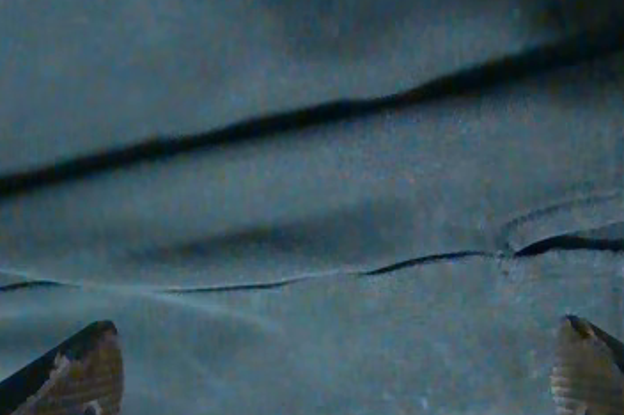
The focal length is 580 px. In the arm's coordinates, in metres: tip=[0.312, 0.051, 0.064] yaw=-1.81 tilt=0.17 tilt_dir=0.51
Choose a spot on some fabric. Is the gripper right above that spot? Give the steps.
Fabric: pixel (229, 94)
Where the gripper would land: (365, 195)
Offset right in the picture ≈ -0.039 m
Offset up in the picture ≈ 0.029 m
Picture right, in the arm's axes = (cos(yaw), sin(yaw)) = (cos(-1.81), sin(-1.81)) = (-0.237, -0.972)
Picture up, in the arm's axes = (-sin(yaw), cos(yaw)) = (0.972, -0.237)
Move = offset right * picture right + offset up * picture up = -0.039 * (-0.237, -0.972) + 0.029 * (0.972, -0.237) = (0.037, 0.031) m
New position = tip + move = (0.312, 0.051) + (0.037, 0.031) = (0.349, 0.082) m
Distance to move = sqrt(0.037^2 + 0.031^2) = 0.048 m
Lined up (within 0.02 m)? 0.048 >= 0.02, so no
